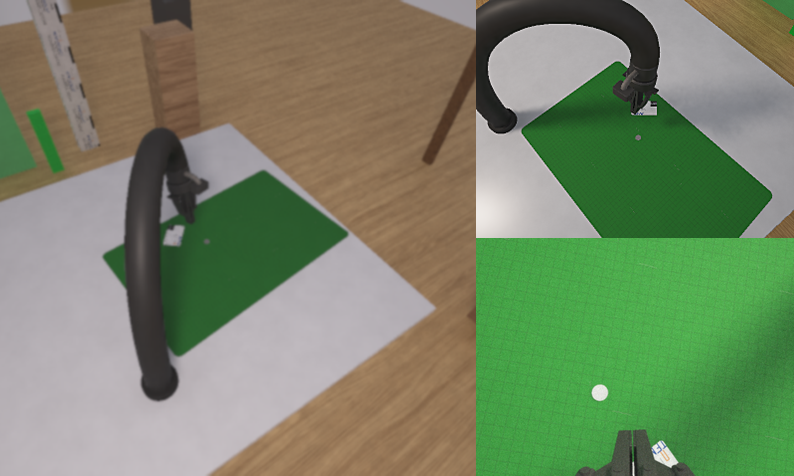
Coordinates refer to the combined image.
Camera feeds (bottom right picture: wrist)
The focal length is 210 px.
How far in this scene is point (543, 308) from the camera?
24.8cm

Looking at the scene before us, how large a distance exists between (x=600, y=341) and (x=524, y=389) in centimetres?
10.0

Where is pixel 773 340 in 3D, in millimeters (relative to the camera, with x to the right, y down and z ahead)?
(171, -21, 260)

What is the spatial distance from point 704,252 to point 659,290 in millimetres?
76

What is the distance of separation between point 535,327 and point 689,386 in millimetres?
191

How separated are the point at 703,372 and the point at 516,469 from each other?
9.19 inches

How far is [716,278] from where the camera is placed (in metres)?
0.264

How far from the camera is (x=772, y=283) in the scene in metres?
0.268

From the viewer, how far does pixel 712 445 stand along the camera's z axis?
24.2cm

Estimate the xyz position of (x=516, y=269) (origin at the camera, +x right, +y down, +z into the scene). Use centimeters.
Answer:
(-14.1, -10.4, 25.1)

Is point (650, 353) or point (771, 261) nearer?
point (650, 353)

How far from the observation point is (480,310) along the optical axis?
243 mm

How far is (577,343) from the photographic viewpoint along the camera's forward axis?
0.806 ft

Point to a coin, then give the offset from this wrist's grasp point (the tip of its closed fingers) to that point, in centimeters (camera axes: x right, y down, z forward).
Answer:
(600,392), offset (-3.8, -2.0, 9.7)

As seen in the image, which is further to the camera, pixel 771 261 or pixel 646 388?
pixel 771 261

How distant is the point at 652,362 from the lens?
0.248 m

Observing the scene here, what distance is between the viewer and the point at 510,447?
9.04 inches
